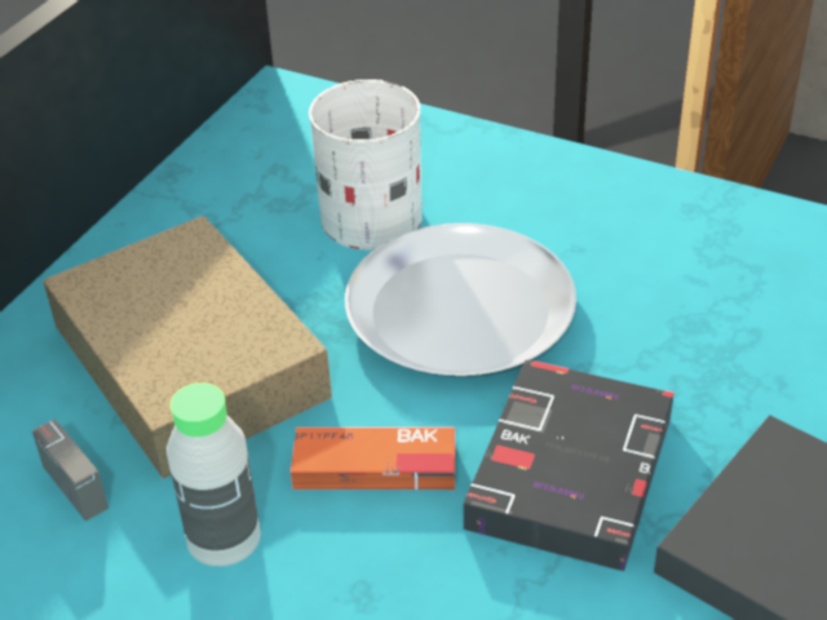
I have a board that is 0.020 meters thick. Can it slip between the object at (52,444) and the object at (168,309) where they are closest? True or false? true
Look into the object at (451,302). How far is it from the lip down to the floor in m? 0.015
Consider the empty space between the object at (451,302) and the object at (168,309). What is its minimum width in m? 0.040
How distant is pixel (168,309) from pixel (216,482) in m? 0.195
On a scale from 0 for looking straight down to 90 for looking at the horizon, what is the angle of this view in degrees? 48
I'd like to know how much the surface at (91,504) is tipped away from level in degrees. 90
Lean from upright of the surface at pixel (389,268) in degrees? 56
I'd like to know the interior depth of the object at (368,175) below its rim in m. 0.099
